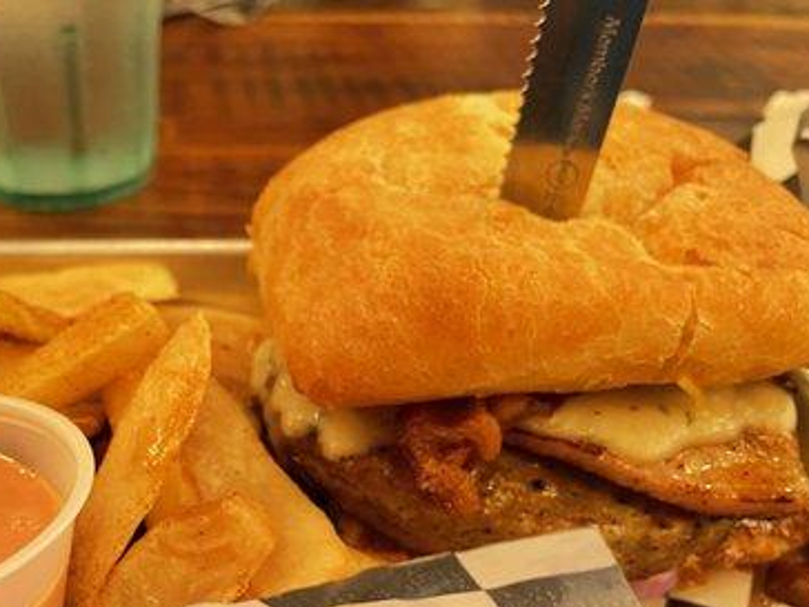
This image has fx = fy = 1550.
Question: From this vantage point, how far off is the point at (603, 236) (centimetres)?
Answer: 32.2

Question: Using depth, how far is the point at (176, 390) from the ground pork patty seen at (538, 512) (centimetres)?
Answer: 8.2

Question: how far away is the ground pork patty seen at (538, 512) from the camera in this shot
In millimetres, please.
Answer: 322

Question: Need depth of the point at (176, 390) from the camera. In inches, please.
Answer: 11.7

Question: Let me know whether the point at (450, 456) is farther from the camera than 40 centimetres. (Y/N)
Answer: N.

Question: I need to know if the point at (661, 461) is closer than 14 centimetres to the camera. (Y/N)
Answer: N.

